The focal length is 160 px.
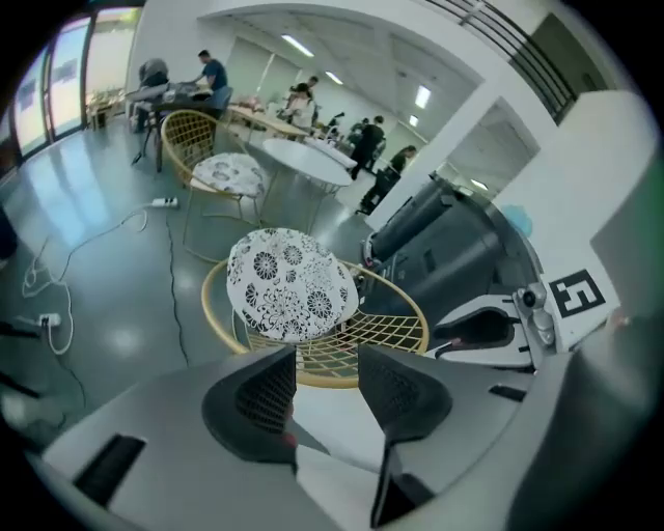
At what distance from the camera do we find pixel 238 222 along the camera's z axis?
1.119m

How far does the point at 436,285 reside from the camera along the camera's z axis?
0.540 m

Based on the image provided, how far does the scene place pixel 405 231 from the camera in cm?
122.2

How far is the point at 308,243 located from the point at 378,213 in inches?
66.80

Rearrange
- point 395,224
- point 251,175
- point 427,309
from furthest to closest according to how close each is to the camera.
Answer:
1. point 395,224
2. point 251,175
3. point 427,309

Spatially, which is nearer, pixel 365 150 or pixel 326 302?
pixel 326 302

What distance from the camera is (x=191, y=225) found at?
892 millimetres

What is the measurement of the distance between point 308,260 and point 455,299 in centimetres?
58.2

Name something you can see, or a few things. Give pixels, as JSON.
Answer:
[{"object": "round white table", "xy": [303, 155]}, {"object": "wire seat", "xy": [348, 338]}]

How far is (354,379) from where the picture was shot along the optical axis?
16.6cm

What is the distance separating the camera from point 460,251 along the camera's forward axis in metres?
0.480

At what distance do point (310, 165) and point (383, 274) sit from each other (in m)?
0.697

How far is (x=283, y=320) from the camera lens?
0.400m

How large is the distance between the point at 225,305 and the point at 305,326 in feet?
1.952

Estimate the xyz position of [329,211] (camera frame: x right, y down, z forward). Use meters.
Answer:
(-0.034, -0.715, 1.945)

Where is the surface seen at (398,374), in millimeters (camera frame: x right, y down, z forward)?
(30, 49, 59)

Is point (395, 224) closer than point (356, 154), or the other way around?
point (395, 224)

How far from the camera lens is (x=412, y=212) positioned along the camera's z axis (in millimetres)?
1185
